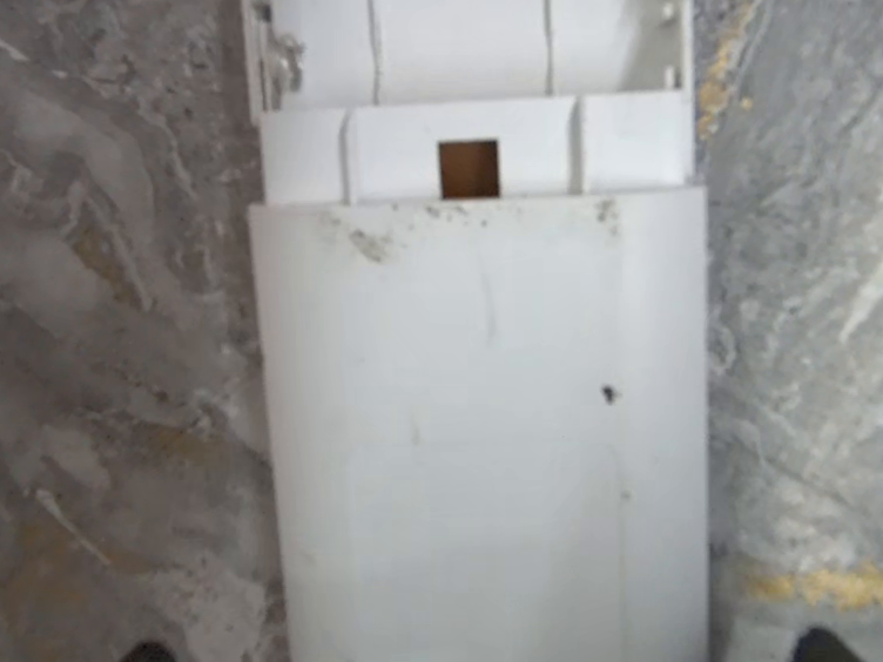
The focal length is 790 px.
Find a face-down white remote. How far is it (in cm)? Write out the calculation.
Location: (477, 456)
Edges: (265, 397), (705, 380)
Size in pixels = sqrt((705 - 265)^2 + (397 - 380)^2) = 440 px
Physical size ≈ 5.2 cm
Distance = focal length * physical size / size in pixels = 790 * 5.2 / 440 = 9.3 cm
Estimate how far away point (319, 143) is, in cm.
9.2
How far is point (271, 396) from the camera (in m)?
0.096
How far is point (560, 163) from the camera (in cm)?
8.9
